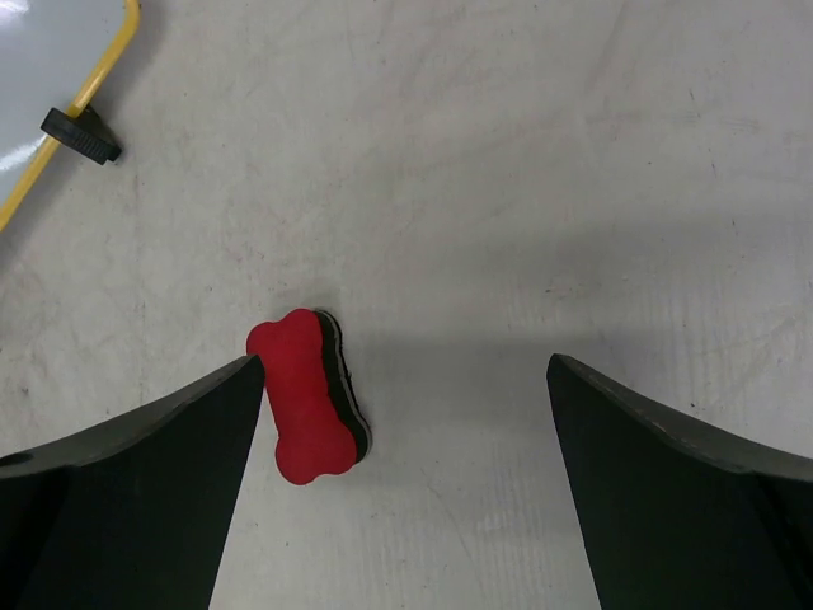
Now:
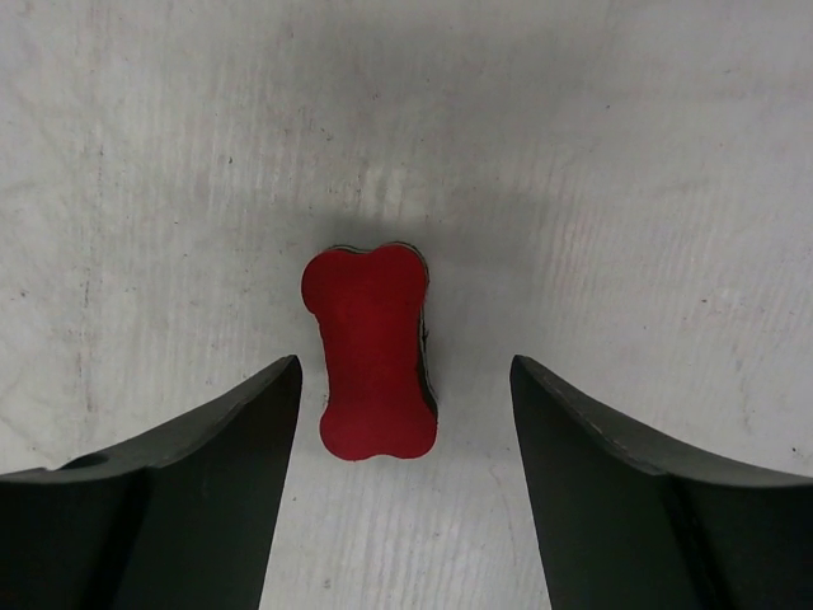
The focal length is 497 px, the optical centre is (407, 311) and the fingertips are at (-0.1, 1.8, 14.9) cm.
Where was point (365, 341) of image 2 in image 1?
[291, 382]
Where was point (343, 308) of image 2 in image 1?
[272, 361]
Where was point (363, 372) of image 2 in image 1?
[295, 407]
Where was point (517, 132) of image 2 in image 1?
[372, 215]
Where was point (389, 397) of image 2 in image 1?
[316, 423]
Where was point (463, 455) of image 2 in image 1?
[401, 474]
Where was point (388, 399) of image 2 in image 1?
[315, 425]
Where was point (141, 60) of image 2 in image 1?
[160, 246]
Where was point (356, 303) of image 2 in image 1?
[279, 355]
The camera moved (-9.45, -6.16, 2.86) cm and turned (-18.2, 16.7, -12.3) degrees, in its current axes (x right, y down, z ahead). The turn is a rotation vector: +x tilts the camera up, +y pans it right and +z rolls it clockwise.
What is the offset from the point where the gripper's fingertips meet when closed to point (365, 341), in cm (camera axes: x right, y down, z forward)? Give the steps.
Match in image 1: (291, 382)
Lens distortion: small
With the camera's turn undone = (291, 382) rotated by (18.2, -16.7, 12.3) degrees = (122, 174)
Parallax in x = 122 - 365 = -243 px
Pixels from centre = 122 - 407 = -285 px
Depth = (focal length × move right - pixels from centre × move ahead) / parallax = (497 × (-9.45) - (-285) × 2.86) / (-243) = (-4696.65 - (-815.1)) / (-243) = -3881.55 / (-243) = 16.0 cm
Right of the camera = (x - centre x) × depth / focal length = (365 - 407) × 16.0 / 497 = -1.4 cm
Down from the camera = (y - centre y) × depth / focal length = (341 - 311) × 16.0 / 497 = 1.0 cm
Offset = (right, down, depth) - fingertips = (-1.4, 1.0, 16.0) - (-0.1, 1.8, 14.9) = (-1.3, -0.8, 1.1) cm
Between the fingers? maybe
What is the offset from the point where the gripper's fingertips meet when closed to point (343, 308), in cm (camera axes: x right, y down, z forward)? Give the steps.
Match in image 1: (272, 361)
Lens distortion: small
With the camera's turn undone = (272, 361) rotated by (18.2, -16.7, 12.3) degrees = (100, 144)
Parallax in x = 100 - 343 = -243 px
Pixels from centre = 100 - 407 = -307 px
Depth = (focal length × move right - pixels from centre × move ahead) / parallax = (497 × (-9.45) - (-307) × 2.86) / (-243) = (-4696.65 - (-878.02)) / (-243) = -3818.63 / (-243) = 15.7 cm
Right of the camera = (x - centre x) × depth / focal length = (343 - 407) × 15.7 / 497 = -2.0 cm
Down from the camera = (y - centre y) × depth / focal length = (308 - 311) × 15.7 / 497 = -0.1 cm
Offset = (right, down, depth) - fingertips = (-2.0, -0.1, 15.7) - (-0.1, 1.8, 14.9) = (-1.9, -1.9, 0.8) cm
Between the fingers? no
